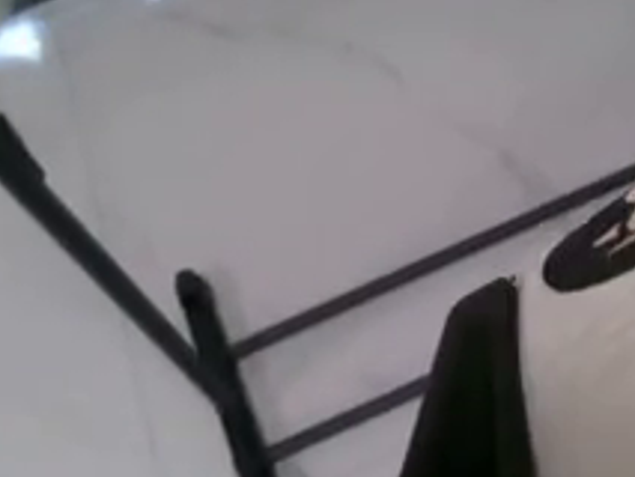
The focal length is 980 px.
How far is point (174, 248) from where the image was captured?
1.277 metres

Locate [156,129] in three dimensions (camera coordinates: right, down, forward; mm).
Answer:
(-217, -146, 1391)

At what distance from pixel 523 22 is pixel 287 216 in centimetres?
42.6

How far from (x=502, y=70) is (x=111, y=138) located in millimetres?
547

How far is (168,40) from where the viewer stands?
148.1 centimetres

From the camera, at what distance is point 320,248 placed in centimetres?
122.1

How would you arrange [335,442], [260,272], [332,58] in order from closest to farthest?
[335,442]
[260,272]
[332,58]

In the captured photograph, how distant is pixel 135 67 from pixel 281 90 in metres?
0.234

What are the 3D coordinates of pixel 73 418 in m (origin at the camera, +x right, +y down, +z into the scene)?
(-0.287, 0.217, 1.174)

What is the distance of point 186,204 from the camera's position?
131.1 centimetres

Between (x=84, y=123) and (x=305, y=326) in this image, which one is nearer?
(x=305, y=326)

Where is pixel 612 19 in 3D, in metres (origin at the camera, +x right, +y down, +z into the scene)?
(0.402, -0.297, 1.305)

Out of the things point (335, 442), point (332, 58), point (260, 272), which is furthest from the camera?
point (332, 58)

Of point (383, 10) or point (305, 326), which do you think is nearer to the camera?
point (305, 326)

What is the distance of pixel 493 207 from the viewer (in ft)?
3.908

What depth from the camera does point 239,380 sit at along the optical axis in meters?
1.140

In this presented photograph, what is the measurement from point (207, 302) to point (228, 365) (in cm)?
9.1

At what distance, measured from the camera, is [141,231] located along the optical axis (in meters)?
1.305

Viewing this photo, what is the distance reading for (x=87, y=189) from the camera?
1.363 meters

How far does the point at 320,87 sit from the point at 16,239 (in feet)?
1.491

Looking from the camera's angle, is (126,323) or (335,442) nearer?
(335,442)

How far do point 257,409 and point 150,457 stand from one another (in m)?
0.133

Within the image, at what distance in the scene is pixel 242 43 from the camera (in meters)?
1.443
